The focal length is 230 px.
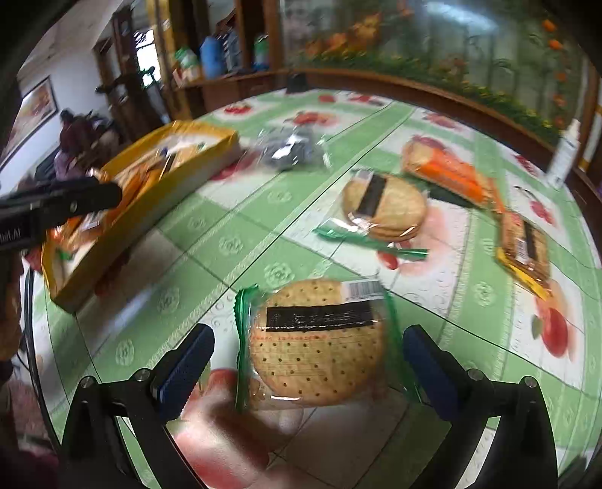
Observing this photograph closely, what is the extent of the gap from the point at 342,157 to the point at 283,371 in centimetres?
24.3

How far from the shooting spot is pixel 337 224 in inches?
7.43

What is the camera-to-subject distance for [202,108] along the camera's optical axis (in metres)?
1.655

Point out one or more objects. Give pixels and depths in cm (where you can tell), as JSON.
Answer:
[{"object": "seated person", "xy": [75, 139]}, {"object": "round cracker pack", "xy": [316, 350], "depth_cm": 11.2}]

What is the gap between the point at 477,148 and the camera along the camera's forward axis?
0.301m

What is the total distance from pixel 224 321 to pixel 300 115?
1.267 feet

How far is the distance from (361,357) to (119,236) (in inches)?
9.06

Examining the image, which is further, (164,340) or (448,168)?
(448,168)

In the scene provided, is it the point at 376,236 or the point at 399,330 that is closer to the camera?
the point at 399,330

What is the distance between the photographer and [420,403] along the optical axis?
10.3 cm

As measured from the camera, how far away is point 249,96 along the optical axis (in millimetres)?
1196

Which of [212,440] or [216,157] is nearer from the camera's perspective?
[212,440]

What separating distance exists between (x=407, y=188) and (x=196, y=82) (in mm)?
1902

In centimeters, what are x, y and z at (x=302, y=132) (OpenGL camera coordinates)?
(-0.5, 14.0, -23.0)

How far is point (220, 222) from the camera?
0.200 m

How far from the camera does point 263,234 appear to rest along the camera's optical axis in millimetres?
187

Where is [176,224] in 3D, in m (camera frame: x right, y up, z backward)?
(-0.130, 0.035, -0.204)

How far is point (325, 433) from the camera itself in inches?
3.89
